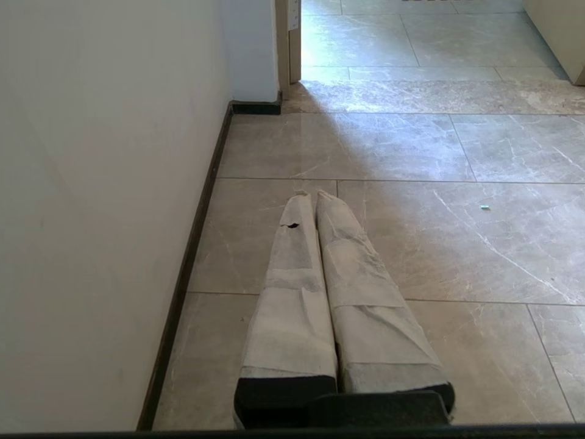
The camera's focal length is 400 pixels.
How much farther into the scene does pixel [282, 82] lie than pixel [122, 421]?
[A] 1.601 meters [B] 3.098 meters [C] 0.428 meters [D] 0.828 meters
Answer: [D] 0.828 meters
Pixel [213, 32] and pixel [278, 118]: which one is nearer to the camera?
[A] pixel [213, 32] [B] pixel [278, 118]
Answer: [A] pixel [213, 32]
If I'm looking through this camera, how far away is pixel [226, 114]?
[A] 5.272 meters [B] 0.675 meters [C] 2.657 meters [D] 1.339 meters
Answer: [D] 1.339 meters
